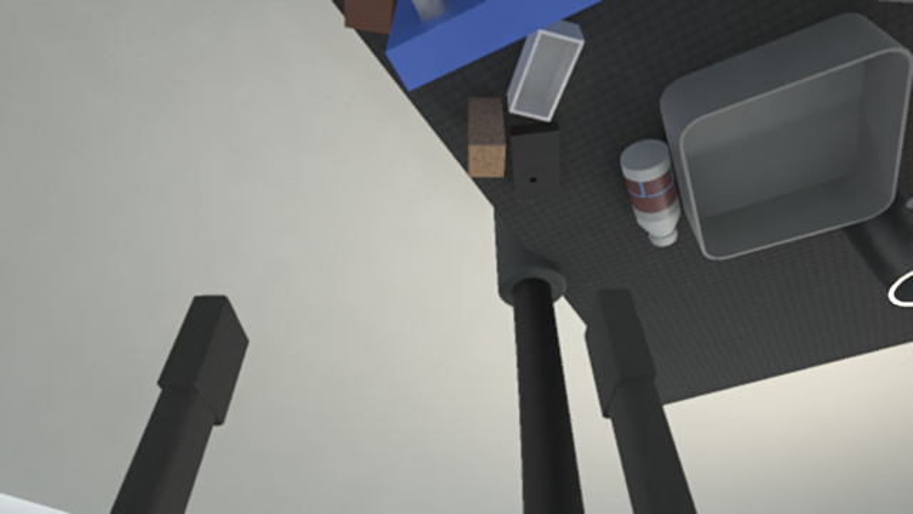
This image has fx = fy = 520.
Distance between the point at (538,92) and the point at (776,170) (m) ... 0.28
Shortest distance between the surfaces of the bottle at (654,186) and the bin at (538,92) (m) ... 0.10
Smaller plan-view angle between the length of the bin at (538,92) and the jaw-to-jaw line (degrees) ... 76
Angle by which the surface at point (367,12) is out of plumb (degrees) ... 90
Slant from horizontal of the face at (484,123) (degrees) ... 90
